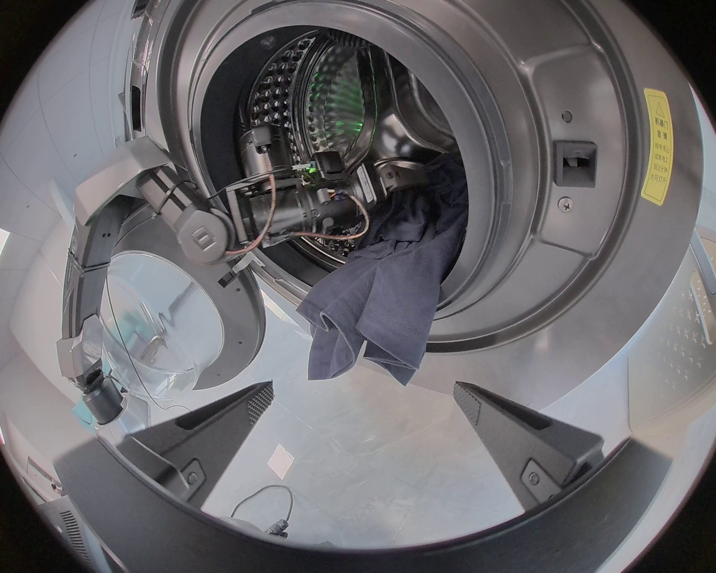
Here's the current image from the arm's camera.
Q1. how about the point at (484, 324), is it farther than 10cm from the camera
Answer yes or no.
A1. yes

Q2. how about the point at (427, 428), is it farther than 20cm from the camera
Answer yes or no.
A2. yes

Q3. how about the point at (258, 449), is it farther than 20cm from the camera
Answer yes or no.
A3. yes

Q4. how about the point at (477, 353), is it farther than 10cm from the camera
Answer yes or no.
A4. yes

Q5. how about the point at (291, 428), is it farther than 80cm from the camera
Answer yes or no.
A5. no

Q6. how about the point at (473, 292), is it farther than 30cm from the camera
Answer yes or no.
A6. no

